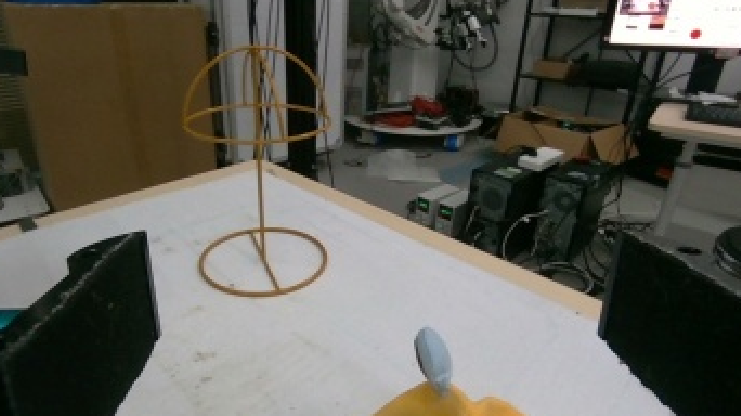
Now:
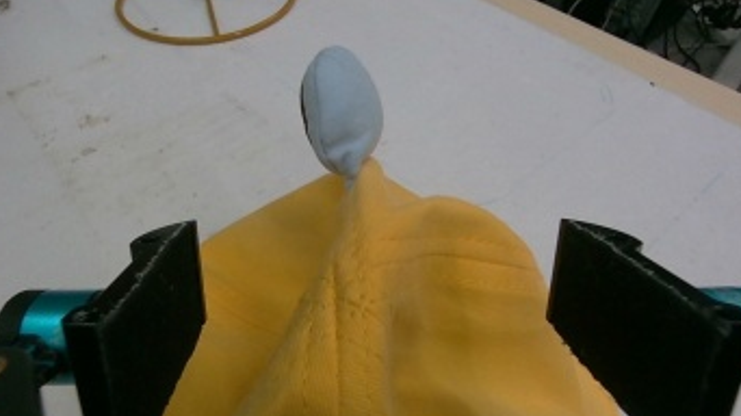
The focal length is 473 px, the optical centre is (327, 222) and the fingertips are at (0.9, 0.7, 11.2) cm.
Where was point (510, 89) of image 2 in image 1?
[489, 322]
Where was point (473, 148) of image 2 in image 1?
[473, 364]
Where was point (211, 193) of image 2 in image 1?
[304, 406]
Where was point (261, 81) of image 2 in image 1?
[317, 322]
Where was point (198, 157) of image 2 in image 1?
[287, 380]
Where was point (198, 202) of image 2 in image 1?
[296, 413]
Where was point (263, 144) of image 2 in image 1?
[331, 369]
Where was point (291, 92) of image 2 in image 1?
[341, 330]
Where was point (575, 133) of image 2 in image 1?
[537, 350]
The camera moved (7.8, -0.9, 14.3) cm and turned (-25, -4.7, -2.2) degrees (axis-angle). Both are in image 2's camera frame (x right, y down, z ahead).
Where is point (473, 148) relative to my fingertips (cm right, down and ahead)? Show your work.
Match in image 1: (473, 364)
Lens distortion: small
With the camera's turn undone = (473, 364) rotated by (25, 4.7, 2.2) degrees = (510, 160)
Parallax in x = 510 - 473 = 37 px
Pixels from centre = 510 - 327 = 183 px
Depth = (focal length * move right - pixels from centre * move ahead) / parallax = (473 * 7.8 - 183 * 14.3) / 37 = (3689.4 - 2616.9) / 37 = 1072.5 / 37 = 29.0 cm
Right of the camera = (x - centre x) * depth / focal length = (473 - 327) * 29.0 / 473 = 9.0 cm
Down from the camera = (y - centre y) * depth / focal length = (148 - 222) * 29.0 / 473 = -4.5 cm
Offset = (right, down, depth) - fingertips = (9.0, -4.5, 29.0) - (0.9, 0.7, 11.2) = (8.1, -5.2, 17.8) cm
Between the fingers? no
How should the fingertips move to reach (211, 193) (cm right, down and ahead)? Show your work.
Match in image 1: (304, 406)
Lens distortion: small
With the camera's turn undone = (304, 406) rotated by (25, 4.7, 2.2) degrees = (341, 191)
Parallax in x = 341 - 211 = 130 px
Pixels from centre = 341 - 327 = 14 px
Depth = (focal length * move right - pixels from centre * move ahead) / parallax = (473 * 7.8 - 14 * 14.3) / 130 = (3689.4 - 200.2) / 130 = 3489.2 / 130 = 26.8 cm
Right of the camera = (x - centre x) * depth / focal length = (211 - 327) * 26.8 / 473 = -6.6 cm
Down from the camera = (y - centre y) * depth / focal length = (193 - 222) * 26.8 / 473 = -1.6 cm
Offset = (right, down, depth) - fingertips = (-6.6, -1.6, 26.8) - (0.9, 0.7, 11.2) = (-7.5, -2.3, 15.6) cm
Between the fingers? no
